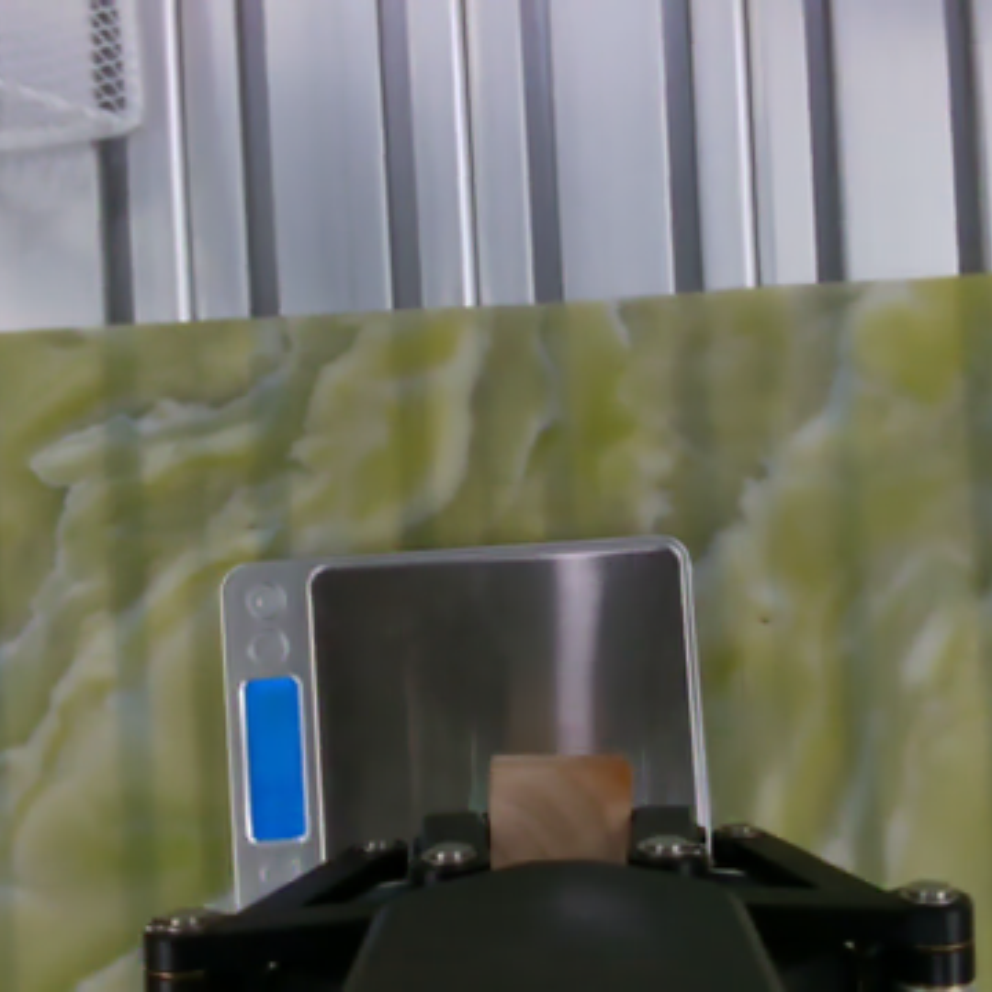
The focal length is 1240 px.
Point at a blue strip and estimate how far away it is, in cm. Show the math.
Pixel: (271, 693)
Endpoints: (271, 678), (278, 838)
Span in the image = √((278 − 271)² + (838 − 678)²) = 160 px
Actual span ≈ 4.2 cm
Depth = focal length × actual span ÷ span in the image = 1240 × 4.2 ÷ 160 = 32.5 cm
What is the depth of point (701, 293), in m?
0.350
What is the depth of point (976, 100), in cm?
35.4
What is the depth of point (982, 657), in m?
0.348
